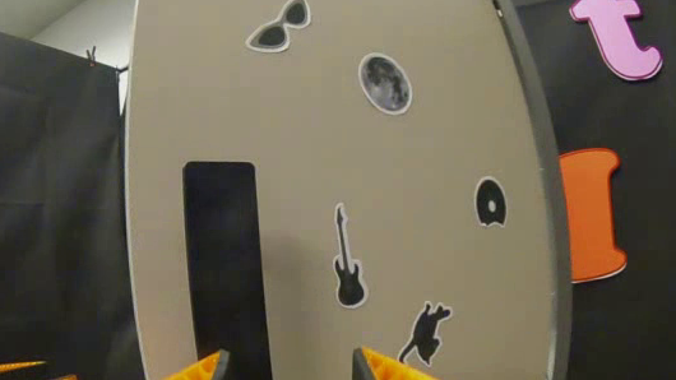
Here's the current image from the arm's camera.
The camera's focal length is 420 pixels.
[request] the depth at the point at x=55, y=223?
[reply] ~976 millimeters
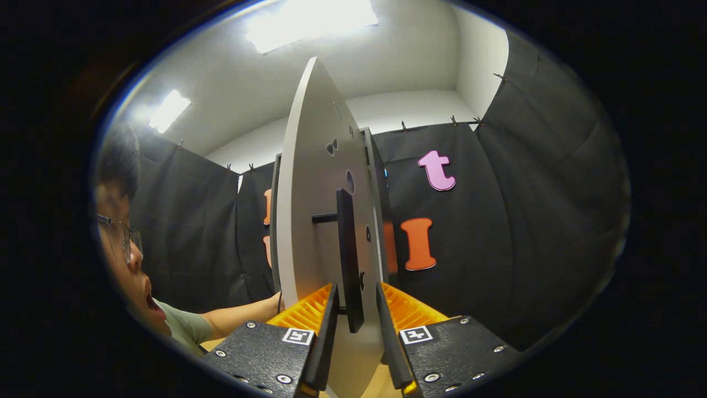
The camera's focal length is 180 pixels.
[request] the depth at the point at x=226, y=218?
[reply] ~1024 millimeters
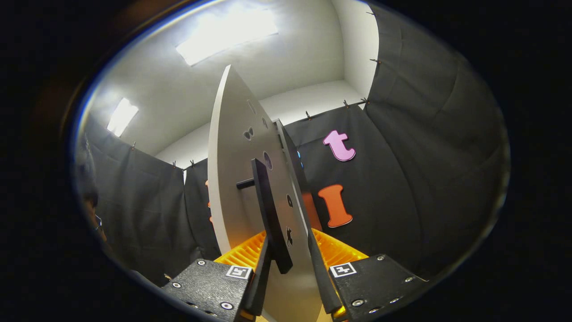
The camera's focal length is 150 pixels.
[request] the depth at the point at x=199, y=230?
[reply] ~801 millimeters
